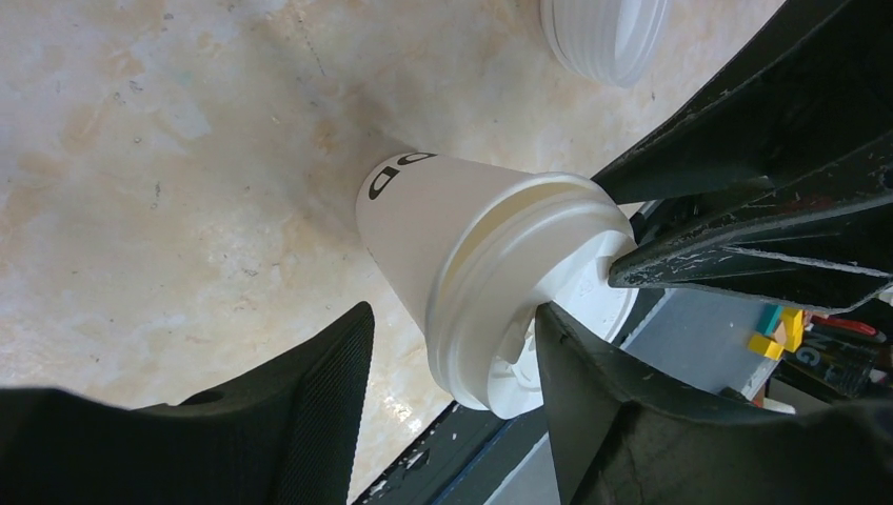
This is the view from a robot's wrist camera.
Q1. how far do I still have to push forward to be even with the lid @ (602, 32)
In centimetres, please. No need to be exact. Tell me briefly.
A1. Close to 15 centimetres.

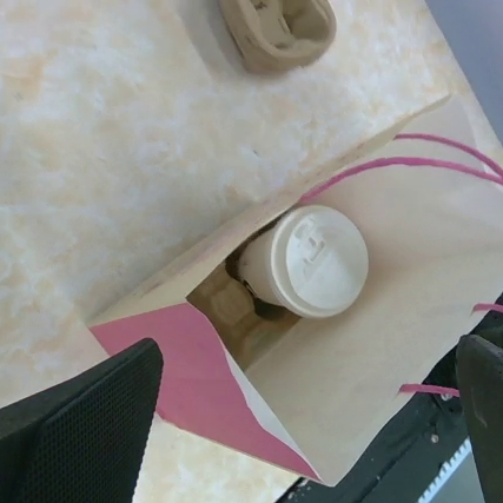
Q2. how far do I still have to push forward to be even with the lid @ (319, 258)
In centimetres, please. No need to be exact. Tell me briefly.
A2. Close to 19 centimetres.

